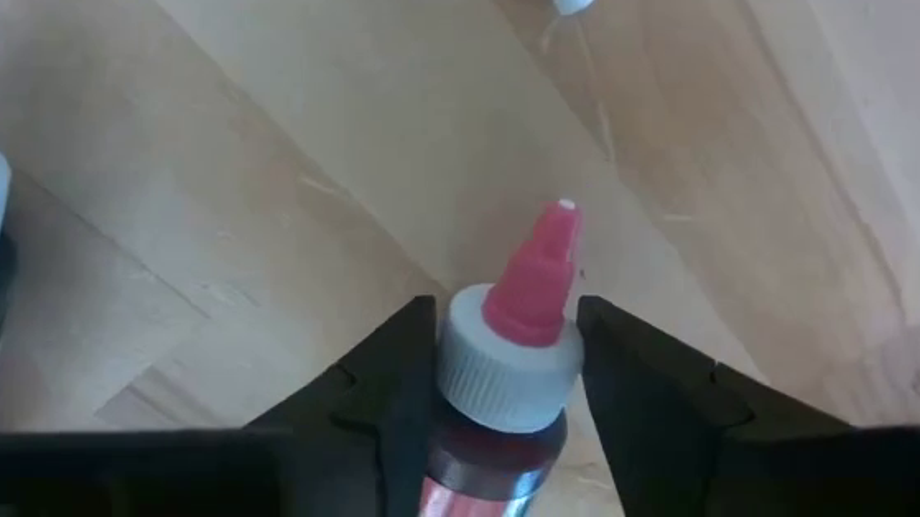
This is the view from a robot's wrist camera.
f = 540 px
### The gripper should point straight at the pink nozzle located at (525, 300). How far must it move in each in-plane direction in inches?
Correction is 0.1 inches to the right and 0.4 inches up.

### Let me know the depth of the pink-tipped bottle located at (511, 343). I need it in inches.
Somewhere near 3.7 inches.

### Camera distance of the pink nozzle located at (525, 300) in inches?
3.7 inches or so.

